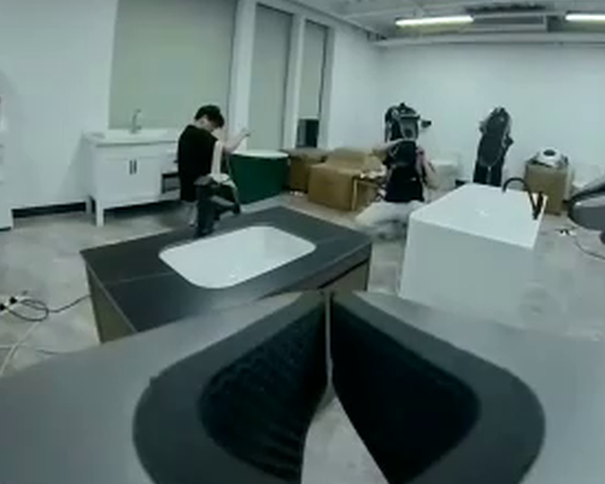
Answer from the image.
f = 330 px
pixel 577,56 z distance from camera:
11 ft
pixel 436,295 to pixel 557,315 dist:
3 ft
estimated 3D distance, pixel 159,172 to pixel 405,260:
8 ft
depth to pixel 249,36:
12 ft
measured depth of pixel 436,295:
7 ft
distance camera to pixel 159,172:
10 ft
